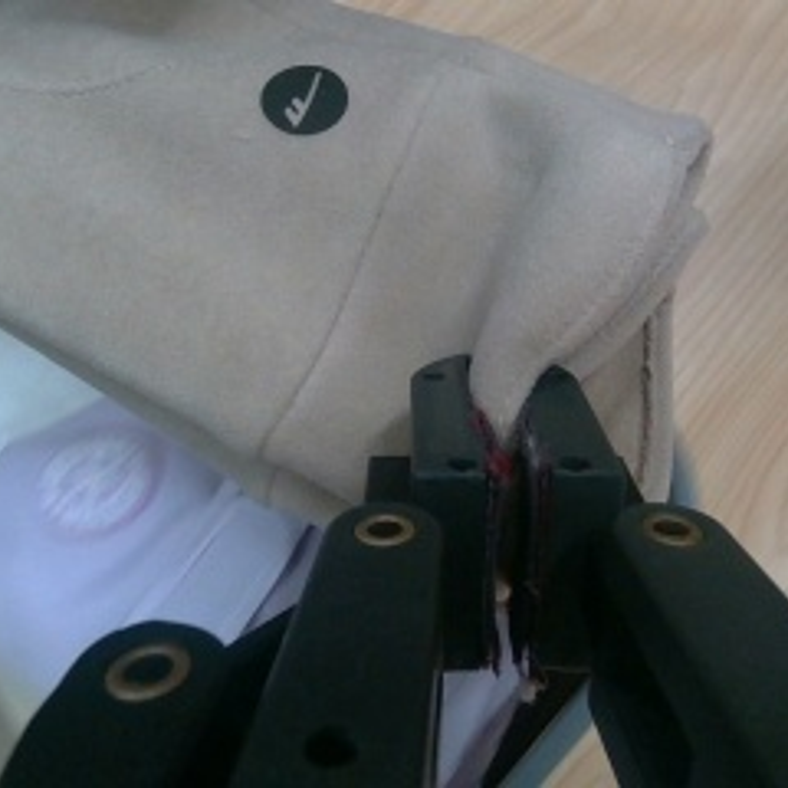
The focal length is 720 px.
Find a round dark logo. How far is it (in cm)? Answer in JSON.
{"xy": [306, 90], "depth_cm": 13.5}
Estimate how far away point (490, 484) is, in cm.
8.3
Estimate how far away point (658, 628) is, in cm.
6.1
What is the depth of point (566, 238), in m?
0.107
